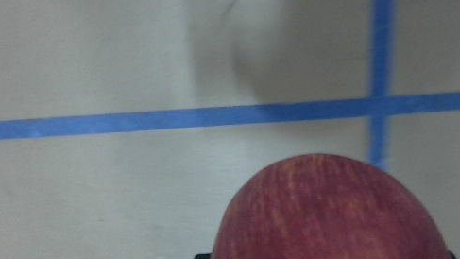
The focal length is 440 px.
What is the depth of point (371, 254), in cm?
11.4
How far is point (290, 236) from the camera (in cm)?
11.8
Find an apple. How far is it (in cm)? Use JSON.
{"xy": [328, 251], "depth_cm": 11.3}
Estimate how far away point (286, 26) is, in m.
0.194
